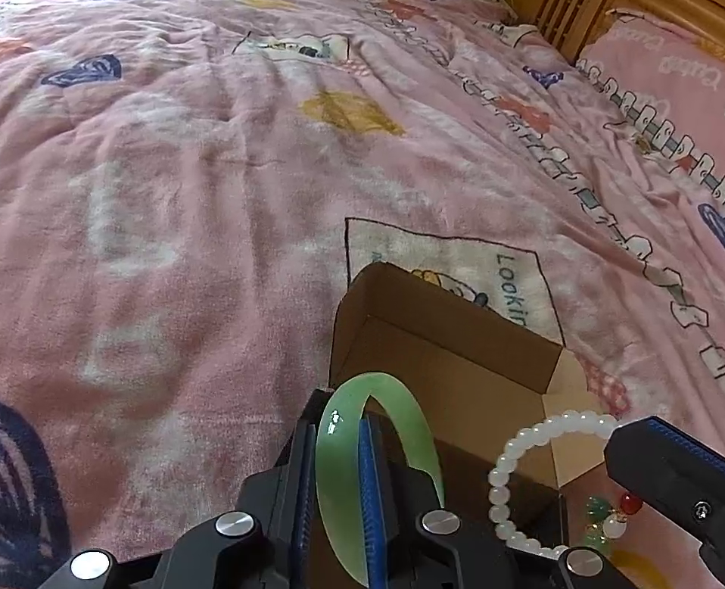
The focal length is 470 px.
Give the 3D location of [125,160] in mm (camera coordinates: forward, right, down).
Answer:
(375, -214, -126)

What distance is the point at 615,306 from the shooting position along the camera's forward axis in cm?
40.3

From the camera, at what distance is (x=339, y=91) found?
573 mm

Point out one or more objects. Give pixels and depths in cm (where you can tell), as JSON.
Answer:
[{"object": "green bangle", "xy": [335, 484]}, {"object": "pink patterned bedspread", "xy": [154, 198], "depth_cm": 34.9}, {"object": "pink pillow", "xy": [714, 106]}]

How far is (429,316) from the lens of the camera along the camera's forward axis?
0.998ft

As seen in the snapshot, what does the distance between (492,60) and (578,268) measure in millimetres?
664

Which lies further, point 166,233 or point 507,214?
point 507,214

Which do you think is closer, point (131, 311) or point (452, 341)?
point (131, 311)

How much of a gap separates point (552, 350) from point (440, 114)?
39.5cm

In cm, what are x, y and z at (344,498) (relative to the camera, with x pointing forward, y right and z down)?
(11.1, -0.4, 5.2)

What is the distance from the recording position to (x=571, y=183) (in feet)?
1.891

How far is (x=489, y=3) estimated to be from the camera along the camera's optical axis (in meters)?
1.243

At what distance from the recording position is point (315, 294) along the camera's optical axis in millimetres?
313

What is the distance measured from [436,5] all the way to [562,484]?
4.328 feet

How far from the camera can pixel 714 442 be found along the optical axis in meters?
0.322

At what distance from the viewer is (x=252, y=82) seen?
1.762ft

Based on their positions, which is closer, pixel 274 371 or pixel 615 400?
pixel 274 371

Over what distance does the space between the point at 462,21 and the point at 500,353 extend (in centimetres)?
112.1
